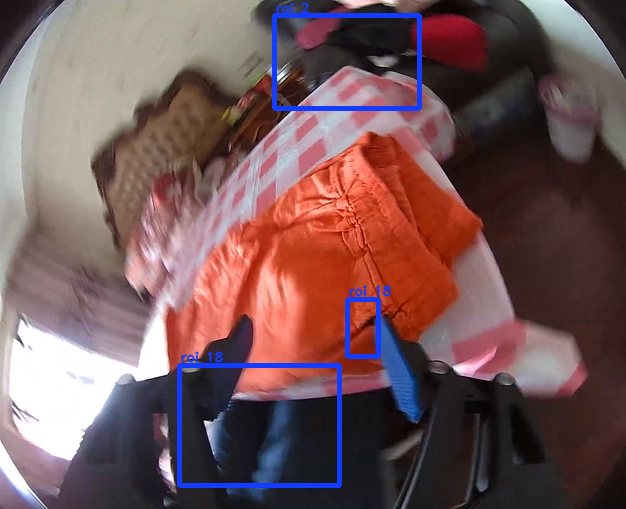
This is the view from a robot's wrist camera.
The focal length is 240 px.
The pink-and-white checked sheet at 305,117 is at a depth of 48 centimeters.
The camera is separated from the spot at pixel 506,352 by 13 centimeters.
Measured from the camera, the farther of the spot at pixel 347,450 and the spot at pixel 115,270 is the spot at pixel 115,270.
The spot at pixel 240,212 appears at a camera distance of 54 centimeters.
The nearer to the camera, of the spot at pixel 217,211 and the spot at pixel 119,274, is the spot at pixel 217,211.
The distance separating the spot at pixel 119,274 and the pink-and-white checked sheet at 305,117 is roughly 312 centimeters.
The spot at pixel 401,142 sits 25 centimeters from the camera.
